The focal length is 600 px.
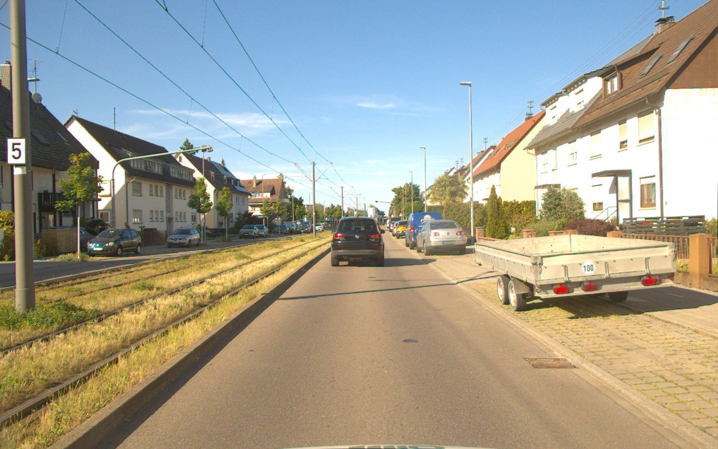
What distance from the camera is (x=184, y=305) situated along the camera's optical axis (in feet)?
34.7

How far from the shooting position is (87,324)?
344 inches

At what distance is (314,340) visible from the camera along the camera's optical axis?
25.8 feet

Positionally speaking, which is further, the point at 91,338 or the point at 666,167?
the point at 666,167

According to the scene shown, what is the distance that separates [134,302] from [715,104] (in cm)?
2299

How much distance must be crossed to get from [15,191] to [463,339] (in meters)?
39.5

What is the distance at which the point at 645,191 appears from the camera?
26680 millimetres

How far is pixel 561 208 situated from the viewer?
87.1ft

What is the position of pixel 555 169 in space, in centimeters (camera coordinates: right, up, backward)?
(1209, 313, -3838)

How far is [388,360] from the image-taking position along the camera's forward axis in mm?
6890

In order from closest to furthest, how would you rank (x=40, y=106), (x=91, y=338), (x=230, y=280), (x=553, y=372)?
(x=553, y=372), (x=91, y=338), (x=230, y=280), (x=40, y=106)

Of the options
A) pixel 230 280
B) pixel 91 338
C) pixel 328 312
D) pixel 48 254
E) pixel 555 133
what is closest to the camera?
pixel 91 338

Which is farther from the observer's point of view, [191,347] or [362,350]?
[362,350]

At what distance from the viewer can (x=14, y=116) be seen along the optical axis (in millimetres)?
43351

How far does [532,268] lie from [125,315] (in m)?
6.35

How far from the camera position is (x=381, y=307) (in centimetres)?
1083

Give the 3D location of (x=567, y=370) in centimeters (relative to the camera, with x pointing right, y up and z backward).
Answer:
(213, -150, -634)

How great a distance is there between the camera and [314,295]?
12.6 m

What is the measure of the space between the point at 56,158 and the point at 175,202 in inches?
1089

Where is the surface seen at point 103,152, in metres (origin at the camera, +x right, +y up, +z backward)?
(-24.74, 6.18, -57.24)

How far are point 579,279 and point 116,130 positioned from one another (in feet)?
213

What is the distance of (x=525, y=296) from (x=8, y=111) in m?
44.2

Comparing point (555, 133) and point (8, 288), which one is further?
point (555, 133)
